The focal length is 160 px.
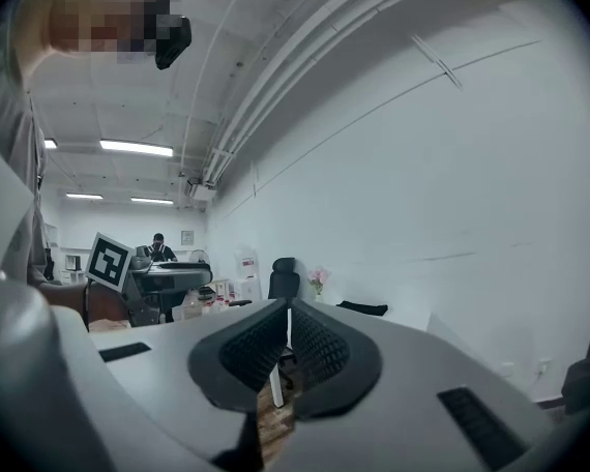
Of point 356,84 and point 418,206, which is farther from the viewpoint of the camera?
point 356,84

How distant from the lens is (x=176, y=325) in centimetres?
6.4

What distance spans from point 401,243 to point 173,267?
3.419 feet

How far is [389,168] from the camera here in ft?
2.809

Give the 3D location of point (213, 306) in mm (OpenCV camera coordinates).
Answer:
(-1232, 1099, 2148)

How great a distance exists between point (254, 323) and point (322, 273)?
0.927m

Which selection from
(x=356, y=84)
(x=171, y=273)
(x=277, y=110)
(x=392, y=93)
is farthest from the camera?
(x=277, y=110)

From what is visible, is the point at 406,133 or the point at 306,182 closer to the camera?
the point at 406,133

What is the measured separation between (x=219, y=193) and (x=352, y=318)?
455.5cm

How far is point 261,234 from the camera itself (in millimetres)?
2140

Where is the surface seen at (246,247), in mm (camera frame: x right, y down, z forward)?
(-704, 179, 2241)

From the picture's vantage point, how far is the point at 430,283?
70.3 centimetres

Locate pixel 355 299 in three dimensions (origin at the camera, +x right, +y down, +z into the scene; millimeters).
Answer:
(442, 471, 1078)

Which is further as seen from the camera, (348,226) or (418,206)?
(348,226)

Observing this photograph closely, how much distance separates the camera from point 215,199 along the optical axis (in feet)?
14.175

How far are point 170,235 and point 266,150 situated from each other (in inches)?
191.50

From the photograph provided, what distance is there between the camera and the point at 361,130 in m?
0.969

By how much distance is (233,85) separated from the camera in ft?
5.355

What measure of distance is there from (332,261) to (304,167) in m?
0.927

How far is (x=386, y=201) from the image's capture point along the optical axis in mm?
894

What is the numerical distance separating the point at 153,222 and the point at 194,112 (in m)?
4.250

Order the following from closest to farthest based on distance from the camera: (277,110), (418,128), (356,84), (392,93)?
(418,128)
(392,93)
(356,84)
(277,110)

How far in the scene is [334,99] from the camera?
3.662 feet
